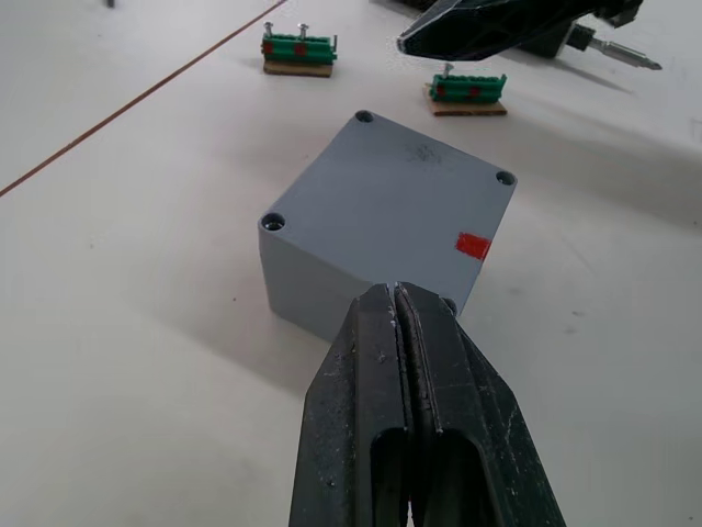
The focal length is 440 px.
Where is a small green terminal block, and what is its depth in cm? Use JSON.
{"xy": [450, 88], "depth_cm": 26.9}
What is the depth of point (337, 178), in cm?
15.6
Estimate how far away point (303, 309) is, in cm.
16.6
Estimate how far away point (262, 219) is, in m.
0.14
